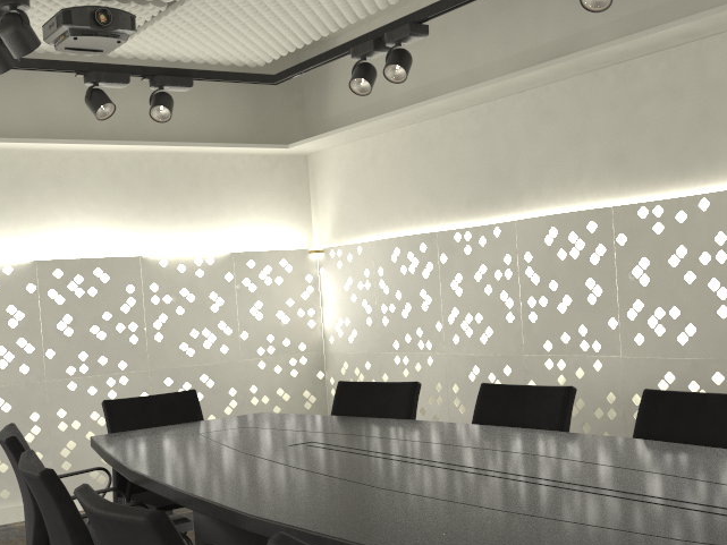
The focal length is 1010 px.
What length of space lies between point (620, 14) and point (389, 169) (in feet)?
5.78

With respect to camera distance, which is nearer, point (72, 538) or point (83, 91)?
point (72, 538)

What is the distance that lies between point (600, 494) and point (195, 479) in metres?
1.05

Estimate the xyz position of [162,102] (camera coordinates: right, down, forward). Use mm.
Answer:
(-822, -695, 4132)

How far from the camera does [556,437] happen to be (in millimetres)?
2915

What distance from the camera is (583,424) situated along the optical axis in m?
4.59

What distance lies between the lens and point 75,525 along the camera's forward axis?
7.60 feet

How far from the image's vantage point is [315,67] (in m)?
4.26

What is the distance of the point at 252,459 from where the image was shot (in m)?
2.87

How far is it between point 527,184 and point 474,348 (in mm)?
872

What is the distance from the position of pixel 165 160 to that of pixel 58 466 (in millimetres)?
1882

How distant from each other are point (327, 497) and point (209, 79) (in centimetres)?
254

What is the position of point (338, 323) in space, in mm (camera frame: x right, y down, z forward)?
(-154, 315, 6178)

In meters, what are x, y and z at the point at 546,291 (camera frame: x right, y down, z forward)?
(0.85, 0.09, 4.75)

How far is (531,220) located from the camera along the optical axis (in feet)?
15.7

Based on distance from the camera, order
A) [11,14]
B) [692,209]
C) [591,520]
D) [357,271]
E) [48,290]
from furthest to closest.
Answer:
[357,271] → [48,290] → [692,209] → [11,14] → [591,520]

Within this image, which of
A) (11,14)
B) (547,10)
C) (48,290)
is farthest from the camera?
(48,290)

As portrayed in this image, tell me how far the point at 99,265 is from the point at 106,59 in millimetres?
1210

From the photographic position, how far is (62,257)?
556cm

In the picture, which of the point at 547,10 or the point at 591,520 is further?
the point at 547,10

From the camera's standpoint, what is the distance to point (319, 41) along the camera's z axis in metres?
6.27

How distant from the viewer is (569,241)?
4600mm
